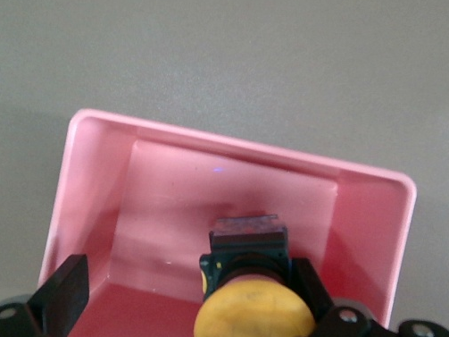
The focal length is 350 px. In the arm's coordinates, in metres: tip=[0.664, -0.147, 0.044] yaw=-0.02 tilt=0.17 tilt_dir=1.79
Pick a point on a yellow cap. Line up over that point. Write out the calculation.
Yellow cap: at (250, 316)
Spot straight below the gripper: (200, 242)
Error right in the image ≈ 0.024 m
Error up in the image ≈ 0.000 m
Image right, in the arm's axes = (cos(yaw), sin(yaw)) = (cos(-0.02), sin(-0.02)) = (1.000, -0.020)
Image up, in the arm's axes = (-sin(yaw), cos(yaw)) = (0.020, 1.000)
Move = error right × image right + error up × image up = 0.024 × (1.000, -0.020) + 0.000 × (0.020, 1.000) = (0.024, 0.000) m
Target = tip + move = (0.664, -0.147) + (0.024, 0.000) = (0.688, -0.147) m
Distance to move = √(0.024² + 0.000²) = 0.024 m
Lined up before moving (within 0.02 m)? 0.024 ≥ 0.02, so no
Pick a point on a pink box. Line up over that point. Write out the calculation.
Pink box: at (146, 187)
Spot straight below the gripper: (200, 242)
Error right in the image ≈ -0.032 m
Error up in the image ≈ 0.034 m
Image right, in the arm's axes = (cos(yaw), sin(yaw)) = (cos(-0.02), sin(-0.02)) = (1.000, -0.020)
Image up, in the arm's axes = (-sin(yaw), cos(yaw)) = (0.020, 1.000)
Move = error right × image right + error up × image up = -0.032 × (1.000, -0.020) + 0.034 × (0.020, 1.000) = (-0.031, 0.035) m
Target = tip + move = (0.664, -0.147) + (-0.031, 0.035) = (0.633, -0.112) m
Distance to move = √((-0.031)² + 0.035²) = 0.047 m
Lined up before moving (within 0.02 m)? 0.047 ≥ 0.02, so no
